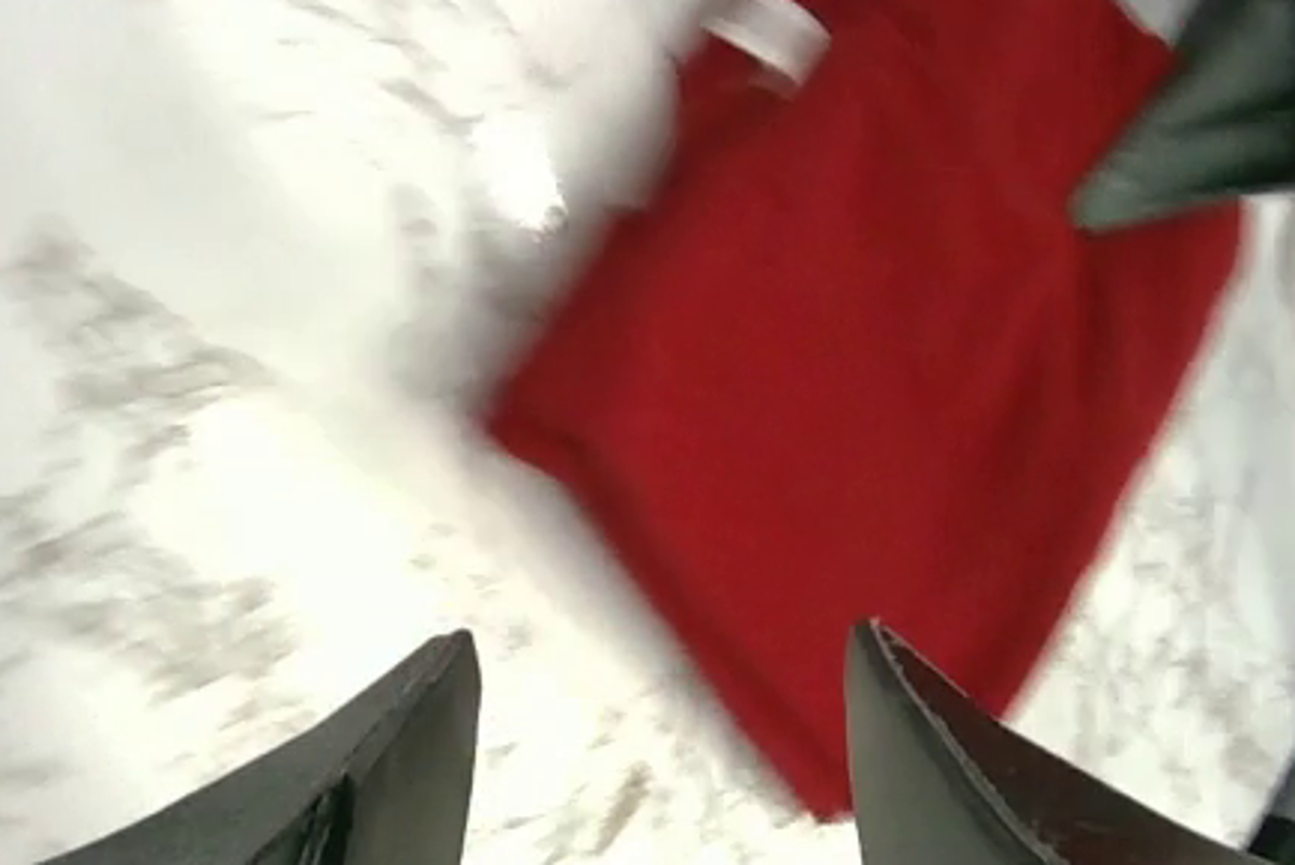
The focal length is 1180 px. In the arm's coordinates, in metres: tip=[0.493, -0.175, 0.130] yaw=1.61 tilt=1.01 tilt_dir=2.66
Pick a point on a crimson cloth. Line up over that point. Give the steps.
Crimson cloth: at (847, 384)
Spot straight below the gripper: (308, 579)
Offset right in the image ≈ 0.141 m
Offset up in the image ≈ 0.044 m
Image right, in the arm's axes = (cos(yaw), sin(yaw)) = (cos(1.61), sin(1.61)) = (-0.039, 0.999)
Image up, in the arm's axes = (-sin(yaw), cos(yaw)) = (-0.999, -0.039)
Move = offset right * image right + offset up * image up = 0.141 * (-0.039, 0.999) + 0.044 * (-0.999, -0.039) = (-0.049, 0.139) m
New position = tip + move = (0.493, -0.175) + (-0.049, 0.139) = (0.444, -0.036) m
Distance to move = sqrt((-0.049)^2 + 0.139^2) = 0.147 m
Lined up before moving (within 0.02 m)? 0.147 >= 0.02, so no
